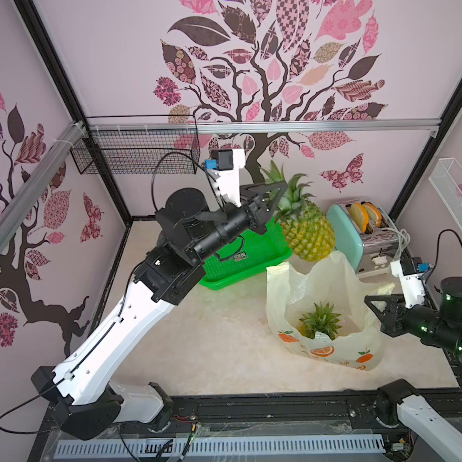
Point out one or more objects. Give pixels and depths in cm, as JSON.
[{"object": "white slotted cable duct", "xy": [173, 447], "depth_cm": 71.1}, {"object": "orange bread slice in toaster", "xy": [375, 214], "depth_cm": 96.6}, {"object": "yellow bread slice in toaster", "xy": [359, 213], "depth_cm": 96.5}]
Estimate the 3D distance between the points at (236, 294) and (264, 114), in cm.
62.6
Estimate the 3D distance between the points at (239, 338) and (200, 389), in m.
0.186
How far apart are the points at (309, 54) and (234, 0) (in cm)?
24.3
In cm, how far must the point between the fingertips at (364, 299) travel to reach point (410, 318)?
11.7
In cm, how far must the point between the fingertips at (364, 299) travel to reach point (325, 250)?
15.6
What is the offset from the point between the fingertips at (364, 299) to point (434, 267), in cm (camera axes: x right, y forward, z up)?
7.5, -11.7, 8.0
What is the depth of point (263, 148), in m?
1.038
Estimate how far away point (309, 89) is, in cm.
87.4
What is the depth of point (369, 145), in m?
1.019
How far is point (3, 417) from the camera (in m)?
0.376
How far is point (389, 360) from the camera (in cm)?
84.6
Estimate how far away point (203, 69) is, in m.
0.821
